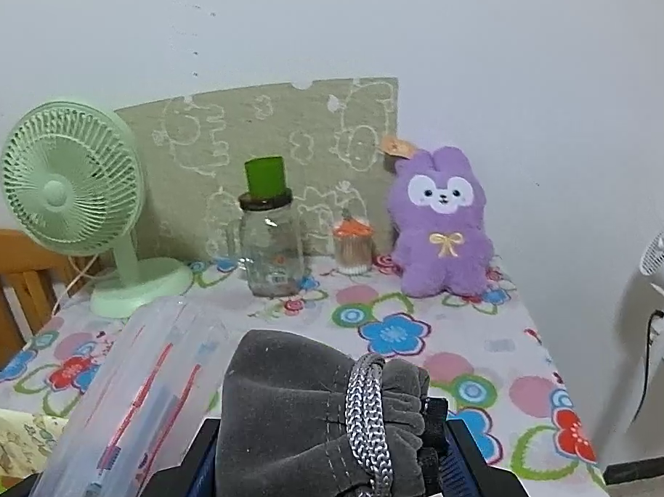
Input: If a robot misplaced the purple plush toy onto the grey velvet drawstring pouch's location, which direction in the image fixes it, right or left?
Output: Right
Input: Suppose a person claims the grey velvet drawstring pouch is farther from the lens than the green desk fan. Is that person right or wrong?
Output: Wrong
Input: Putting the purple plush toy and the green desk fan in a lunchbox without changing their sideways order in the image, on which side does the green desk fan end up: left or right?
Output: Left
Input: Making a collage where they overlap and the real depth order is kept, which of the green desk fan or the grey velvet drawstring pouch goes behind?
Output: The green desk fan
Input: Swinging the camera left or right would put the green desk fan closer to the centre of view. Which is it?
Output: Left
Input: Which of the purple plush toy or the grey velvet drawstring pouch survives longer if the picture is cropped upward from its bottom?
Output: The purple plush toy
